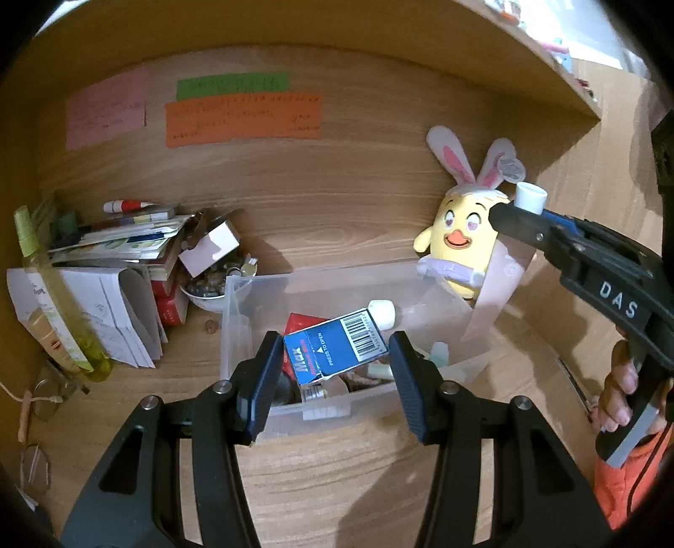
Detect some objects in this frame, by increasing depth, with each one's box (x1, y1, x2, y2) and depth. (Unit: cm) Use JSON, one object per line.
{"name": "pink paper note", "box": [461, 235, 536, 342], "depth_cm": 14.5}
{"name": "green paper note", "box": [176, 72, 289, 101], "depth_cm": 23.6}
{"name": "orange paper note", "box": [165, 92, 323, 148], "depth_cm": 26.1}
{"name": "red box", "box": [155, 279, 189, 325], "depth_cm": 26.6}
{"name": "white small box", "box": [179, 220, 240, 278], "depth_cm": 28.1}
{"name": "red box", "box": [282, 313, 327, 381], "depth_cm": 28.8}
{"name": "yellow plush toy", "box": [414, 126, 516, 299], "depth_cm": 34.6}
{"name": "clear plastic bin", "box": [221, 261, 490, 438], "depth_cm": 35.0}

